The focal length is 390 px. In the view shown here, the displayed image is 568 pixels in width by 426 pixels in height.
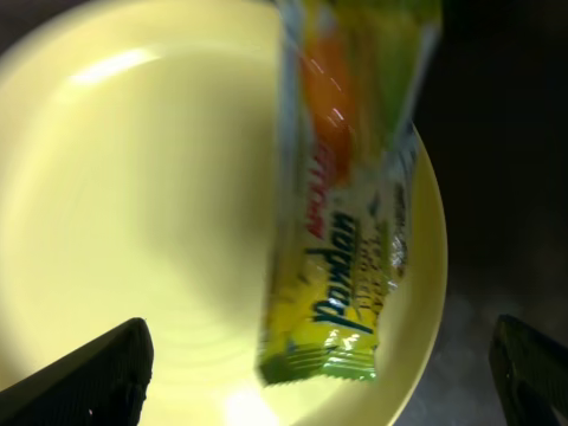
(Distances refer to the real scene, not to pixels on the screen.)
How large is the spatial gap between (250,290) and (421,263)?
65mm

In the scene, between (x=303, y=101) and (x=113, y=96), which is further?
(x=113, y=96)

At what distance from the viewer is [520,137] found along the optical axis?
0.456 feet

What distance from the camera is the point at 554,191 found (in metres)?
0.14

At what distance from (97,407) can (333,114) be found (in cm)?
9.7

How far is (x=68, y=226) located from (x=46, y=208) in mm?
11

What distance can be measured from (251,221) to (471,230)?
0.08m

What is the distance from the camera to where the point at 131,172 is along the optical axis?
0.525 ft

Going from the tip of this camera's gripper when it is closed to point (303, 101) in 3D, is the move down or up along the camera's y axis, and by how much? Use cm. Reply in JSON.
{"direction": "up", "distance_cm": 7.0}

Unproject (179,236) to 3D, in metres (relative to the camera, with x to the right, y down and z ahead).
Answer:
(-0.041, 0.009, 0.156)

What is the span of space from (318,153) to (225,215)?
0.167 ft

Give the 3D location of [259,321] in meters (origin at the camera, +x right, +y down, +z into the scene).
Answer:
(-0.009, 0.041, 0.148)

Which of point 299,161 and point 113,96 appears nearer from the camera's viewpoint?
point 299,161

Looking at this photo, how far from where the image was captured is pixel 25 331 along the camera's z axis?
6.25 inches

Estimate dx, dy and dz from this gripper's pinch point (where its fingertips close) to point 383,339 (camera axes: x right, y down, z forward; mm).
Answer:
(28, 10, 38)

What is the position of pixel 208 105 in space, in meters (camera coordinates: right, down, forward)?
(-0.030, -0.043, 0.156)

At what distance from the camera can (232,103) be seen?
154mm

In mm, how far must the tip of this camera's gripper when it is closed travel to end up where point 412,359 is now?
49

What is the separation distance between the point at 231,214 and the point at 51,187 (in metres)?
0.07

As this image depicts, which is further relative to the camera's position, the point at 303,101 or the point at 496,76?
the point at 496,76

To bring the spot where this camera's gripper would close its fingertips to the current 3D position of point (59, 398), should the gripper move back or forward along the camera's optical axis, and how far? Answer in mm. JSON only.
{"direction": "back", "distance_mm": 28}

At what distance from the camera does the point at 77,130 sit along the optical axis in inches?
6.30

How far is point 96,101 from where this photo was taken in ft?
0.52

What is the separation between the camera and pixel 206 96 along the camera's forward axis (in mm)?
156

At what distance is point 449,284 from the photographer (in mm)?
140
